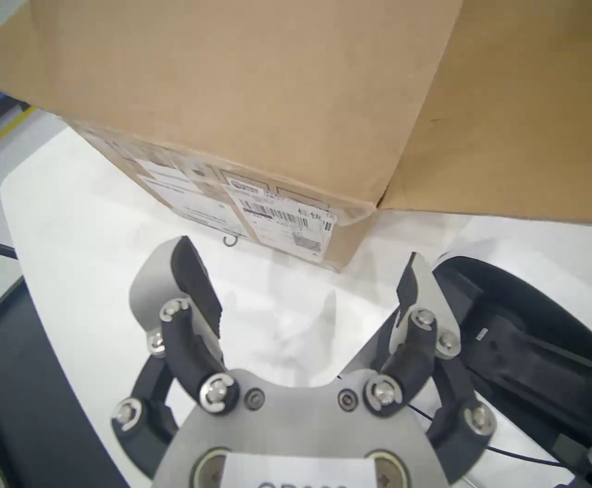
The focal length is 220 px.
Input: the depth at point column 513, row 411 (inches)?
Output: 17.2 inches
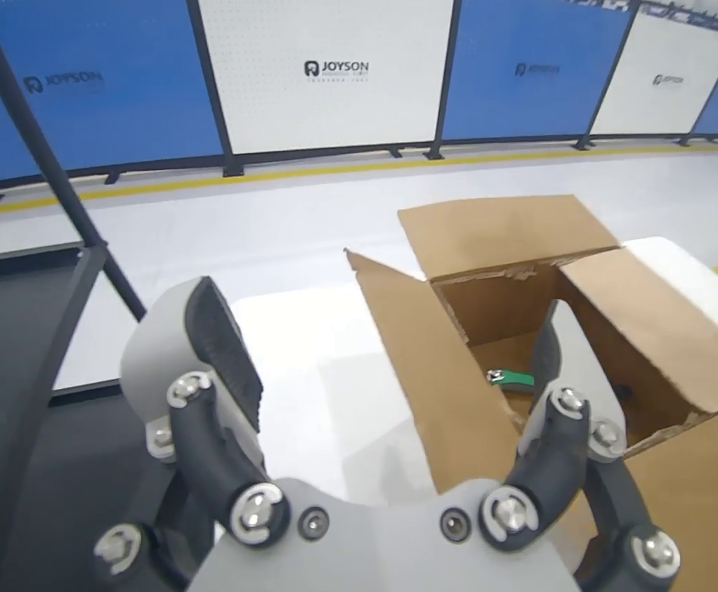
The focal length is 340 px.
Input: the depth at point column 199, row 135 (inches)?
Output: 83.2 inches
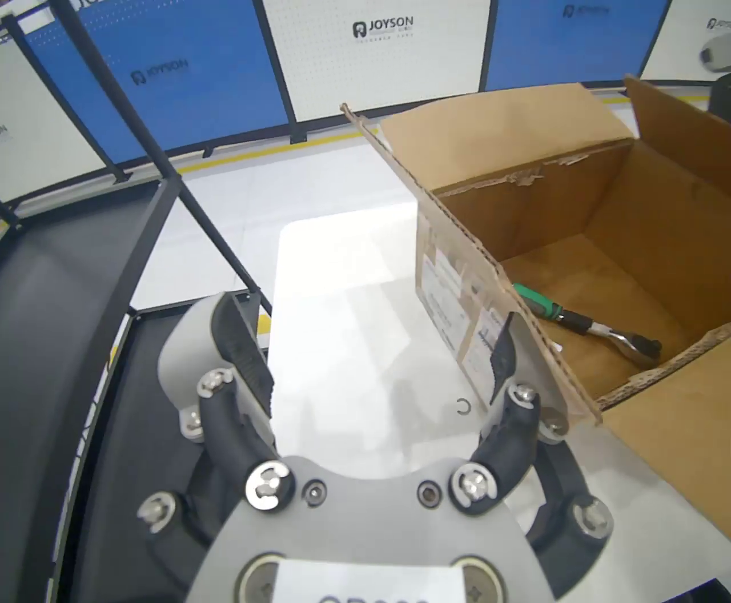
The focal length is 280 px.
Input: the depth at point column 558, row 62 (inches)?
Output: 76.6 inches
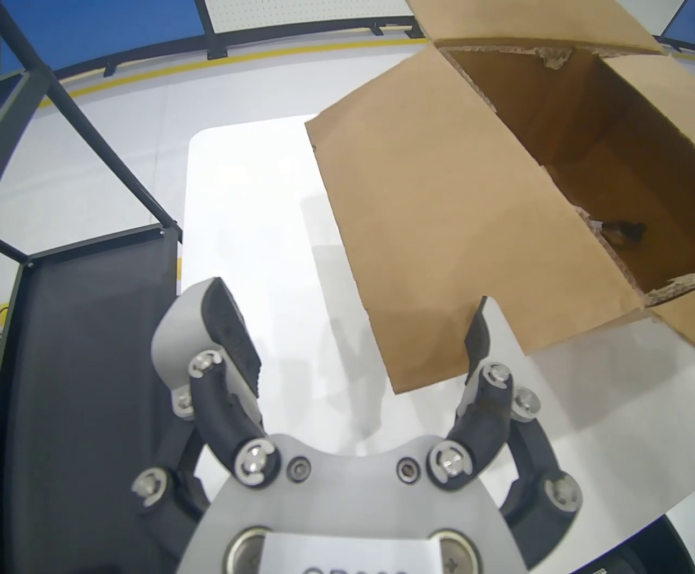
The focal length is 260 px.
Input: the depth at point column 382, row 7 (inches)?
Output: 67.2 inches
